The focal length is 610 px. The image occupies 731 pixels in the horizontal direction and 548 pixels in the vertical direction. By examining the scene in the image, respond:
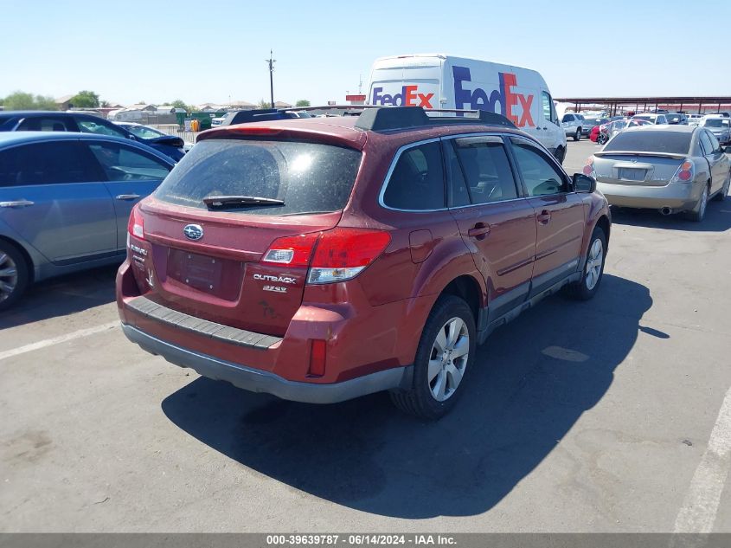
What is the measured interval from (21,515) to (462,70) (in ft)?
38.9

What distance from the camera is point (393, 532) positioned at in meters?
2.82

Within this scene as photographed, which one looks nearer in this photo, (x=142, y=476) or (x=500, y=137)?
(x=142, y=476)

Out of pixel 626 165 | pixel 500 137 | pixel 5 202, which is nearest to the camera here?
pixel 500 137

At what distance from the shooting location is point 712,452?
351 cm

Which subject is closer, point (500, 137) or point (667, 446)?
point (667, 446)

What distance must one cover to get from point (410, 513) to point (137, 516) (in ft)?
4.29

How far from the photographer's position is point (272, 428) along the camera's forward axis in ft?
12.2

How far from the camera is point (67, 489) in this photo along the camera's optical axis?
10.2 feet

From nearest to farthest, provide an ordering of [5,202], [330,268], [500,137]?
[330,268] < [500,137] < [5,202]

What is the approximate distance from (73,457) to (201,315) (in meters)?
1.07

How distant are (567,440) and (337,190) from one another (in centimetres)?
200

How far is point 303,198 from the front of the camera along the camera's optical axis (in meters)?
3.21

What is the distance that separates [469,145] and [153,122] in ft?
137

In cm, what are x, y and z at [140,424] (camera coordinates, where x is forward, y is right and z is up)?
(374, -139, -93)

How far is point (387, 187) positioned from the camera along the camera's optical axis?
11.1ft

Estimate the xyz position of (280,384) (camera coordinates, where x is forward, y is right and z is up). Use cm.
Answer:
(309, -43, -56)

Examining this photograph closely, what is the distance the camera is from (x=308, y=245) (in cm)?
303

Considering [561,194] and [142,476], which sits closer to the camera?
[142,476]

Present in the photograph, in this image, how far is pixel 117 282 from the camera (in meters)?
3.89

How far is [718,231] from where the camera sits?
10.0 metres

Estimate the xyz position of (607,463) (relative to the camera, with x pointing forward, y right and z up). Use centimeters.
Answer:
(338, 135, -105)

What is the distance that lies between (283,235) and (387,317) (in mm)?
705
